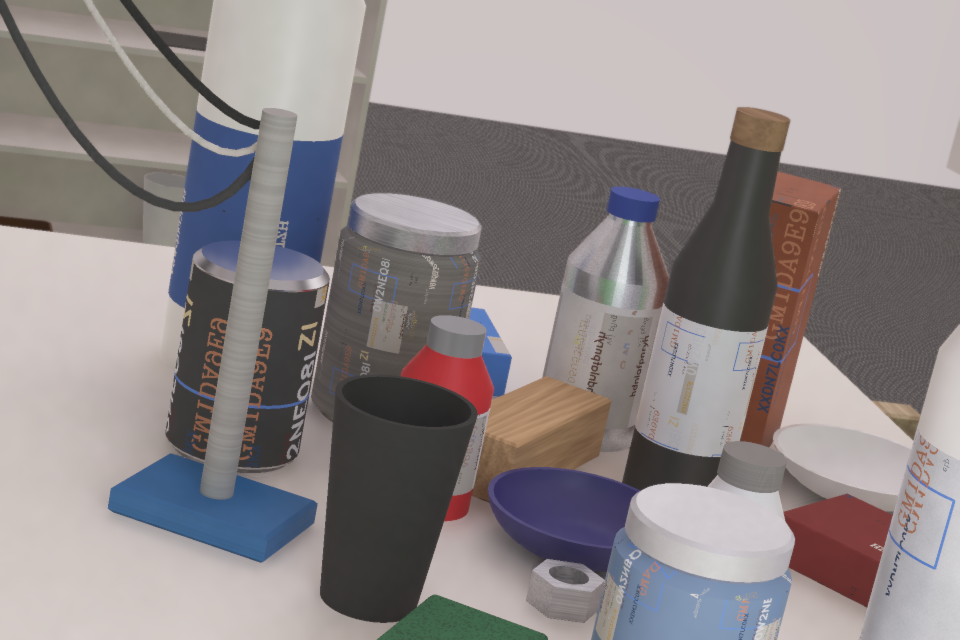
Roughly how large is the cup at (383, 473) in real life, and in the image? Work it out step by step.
Physical span ≈ 11.6 cm
Endpoints: (339, 612), (413, 379)
Apparent span = √((413 − 339)² + (612 − 379)²) = 244 px
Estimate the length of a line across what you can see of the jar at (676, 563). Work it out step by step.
Physical span ≈ 7.5 cm
Endpoints: (610, 559), (789, 572)
Apparent span = √((789 − 610)² + (572 − 559)²) = 179 px
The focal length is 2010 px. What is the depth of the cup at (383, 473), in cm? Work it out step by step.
Depth = focal length × physical span ÷ apparent span = 2010 × 11.6 ÷ 244 = 95.6 cm
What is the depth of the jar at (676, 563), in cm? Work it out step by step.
Depth = focal length × physical span ÷ apparent span = 2010 × 7.5 ÷ 179 = 84.2 cm
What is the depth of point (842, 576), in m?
1.08
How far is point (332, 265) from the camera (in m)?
2.84
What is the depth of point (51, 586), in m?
0.91
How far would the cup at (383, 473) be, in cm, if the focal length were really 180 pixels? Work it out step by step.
Depth = focal length × physical span ÷ apparent span = 180 × 11.6 ÷ 244 = 8.6 cm
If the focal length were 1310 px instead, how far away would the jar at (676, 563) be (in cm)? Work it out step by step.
Depth = focal length × physical span ÷ apparent span = 1310 × 7.5 ÷ 179 = 54.9 cm
